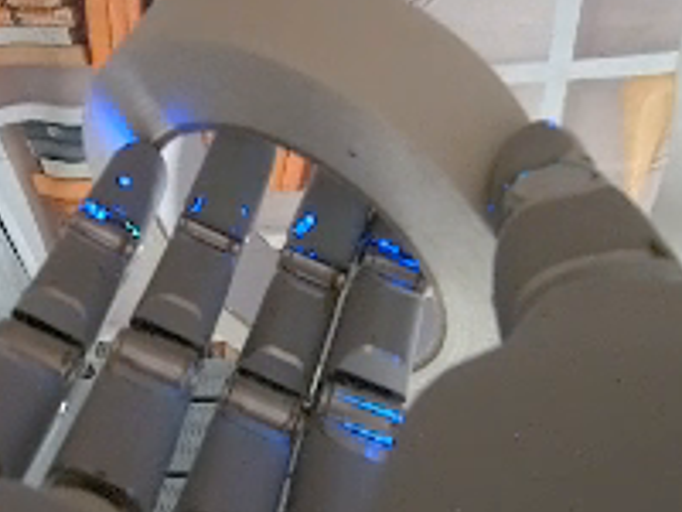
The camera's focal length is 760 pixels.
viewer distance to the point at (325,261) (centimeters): 14.5
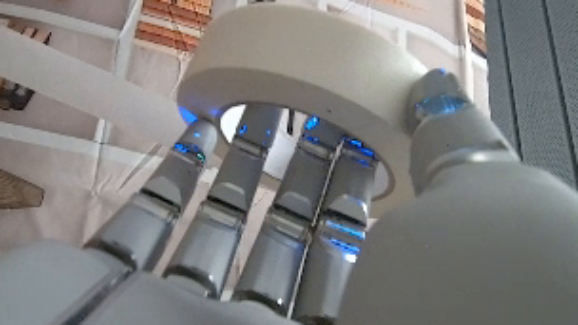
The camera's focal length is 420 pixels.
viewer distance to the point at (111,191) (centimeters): 53.1
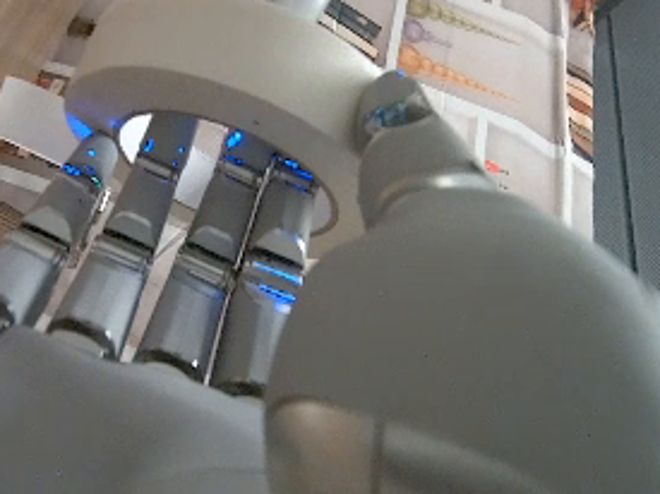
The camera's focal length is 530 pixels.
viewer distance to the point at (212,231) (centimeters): 12.6
